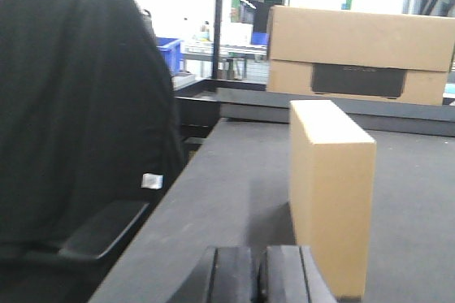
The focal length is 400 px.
Range to the plain tan rectangular cardboard package at pixel (x=333, y=152)? approx. 325 millimeters
So how far away from us is the tan cardboard box at pixel (x=358, y=54) in this picture? approx. 1025 millimeters
How distant is the tan cardboard box at pixel (x=358, y=54) from the plain tan rectangular cardboard package at pixel (x=333, y=152)? approx. 776 millimeters
Does the tan cardboard box at pixel (x=358, y=54) stretch wider than 500 millimeters? Yes or no? no
